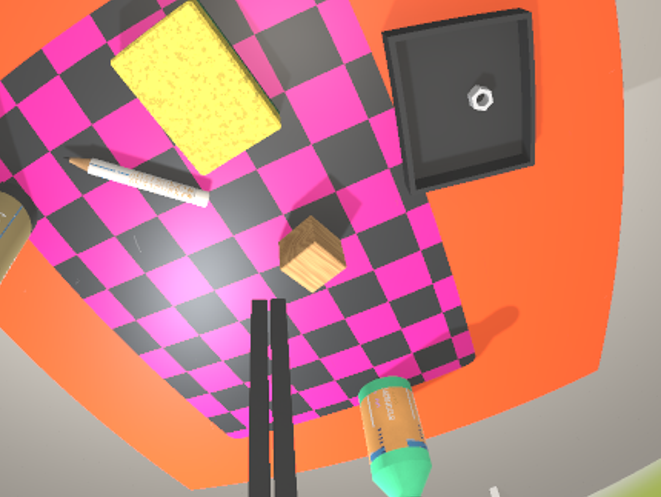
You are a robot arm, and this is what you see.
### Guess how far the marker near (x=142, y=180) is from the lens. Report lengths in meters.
0.318 m from the camera.

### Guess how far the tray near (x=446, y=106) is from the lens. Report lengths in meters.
0.324 m from the camera.

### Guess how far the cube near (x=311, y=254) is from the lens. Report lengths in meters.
0.347 m from the camera.

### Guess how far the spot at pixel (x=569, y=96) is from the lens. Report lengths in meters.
0.334 m from the camera.

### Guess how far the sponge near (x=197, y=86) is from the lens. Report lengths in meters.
0.269 m from the camera.

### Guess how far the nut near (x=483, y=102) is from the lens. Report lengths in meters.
0.321 m from the camera.

